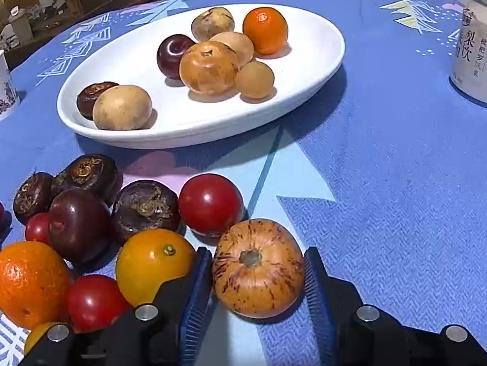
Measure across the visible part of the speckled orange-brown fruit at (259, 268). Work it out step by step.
Real size ≈ 4.1 cm
Endpoints: (259, 218), (259, 320)
Size in pixels = 320 - 218 = 102 px
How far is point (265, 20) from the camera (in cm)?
24.3
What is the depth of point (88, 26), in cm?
51.4
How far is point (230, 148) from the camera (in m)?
0.20
